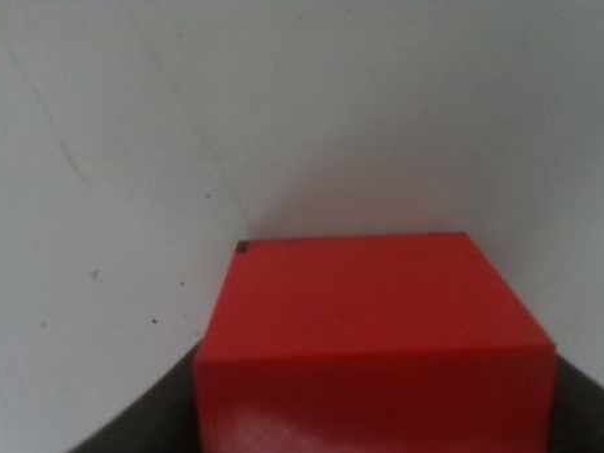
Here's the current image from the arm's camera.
Check which of the red cube at (374, 345) and the surface at (554, 141) is farther from the camera. the surface at (554, 141)
Check which of the surface at (196, 32) and the surface at (16, 378) is farther from the camera. the surface at (16, 378)
does the surface at (431, 17) sit further than 23 centimeters away from the lens
(Y/N) N
